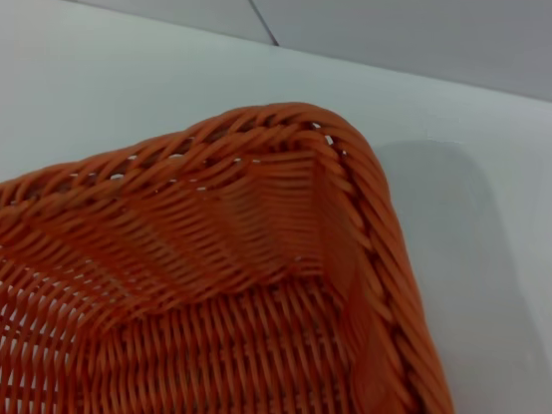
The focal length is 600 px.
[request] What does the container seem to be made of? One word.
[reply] Wicker
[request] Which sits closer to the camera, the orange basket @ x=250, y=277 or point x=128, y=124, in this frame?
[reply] the orange basket @ x=250, y=277
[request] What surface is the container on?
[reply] A plain white surface
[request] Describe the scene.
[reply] An orange woven basket with a braided rim is seen from above, with one corner near the middle of the view. The part of its inside that is visible looks empty. It sits on a plain white surface, with a pale grey area behind it and a soft shadow to its right.
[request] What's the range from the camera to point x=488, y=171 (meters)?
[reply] 0.274 m
